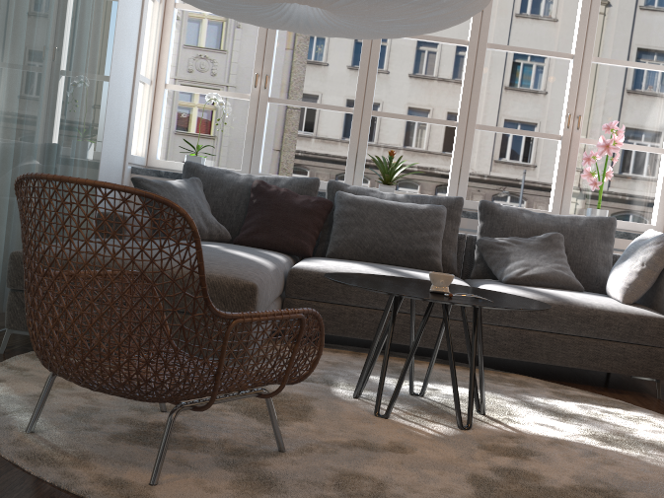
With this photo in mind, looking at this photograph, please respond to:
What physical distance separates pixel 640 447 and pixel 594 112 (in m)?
53.7

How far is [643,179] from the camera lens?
2066 inches

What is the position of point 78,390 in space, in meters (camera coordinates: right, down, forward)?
(-0.85, 0.47, 2.93)

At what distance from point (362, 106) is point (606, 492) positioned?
368 centimetres

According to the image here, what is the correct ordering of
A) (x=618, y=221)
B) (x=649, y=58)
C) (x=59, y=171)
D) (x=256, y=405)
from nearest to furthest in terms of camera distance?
(x=256, y=405)
(x=59, y=171)
(x=618, y=221)
(x=649, y=58)

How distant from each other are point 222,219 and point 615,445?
8.87 ft

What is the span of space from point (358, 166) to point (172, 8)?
1.60 meters

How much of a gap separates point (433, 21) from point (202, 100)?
61410mm

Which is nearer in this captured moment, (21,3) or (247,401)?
(247,401)

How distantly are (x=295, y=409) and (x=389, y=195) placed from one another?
240cm

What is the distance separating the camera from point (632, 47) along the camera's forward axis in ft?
174

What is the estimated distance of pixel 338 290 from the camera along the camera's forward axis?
14.0ft

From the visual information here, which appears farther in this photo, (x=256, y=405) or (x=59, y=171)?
(x=59, y=171)

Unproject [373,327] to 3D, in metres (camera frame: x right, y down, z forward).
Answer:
(0.20, 0.39, 4.27)

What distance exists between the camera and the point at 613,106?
2100 inches

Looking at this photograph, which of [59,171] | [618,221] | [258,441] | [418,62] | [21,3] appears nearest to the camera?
[258,441]

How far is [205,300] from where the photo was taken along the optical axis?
2.03 meters

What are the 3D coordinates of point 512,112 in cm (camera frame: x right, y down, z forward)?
(1201, -905, 5789)

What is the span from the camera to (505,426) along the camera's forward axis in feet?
10.4

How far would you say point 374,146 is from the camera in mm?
61009

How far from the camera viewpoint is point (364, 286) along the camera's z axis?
297 centimetres

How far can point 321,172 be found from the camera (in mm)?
62100
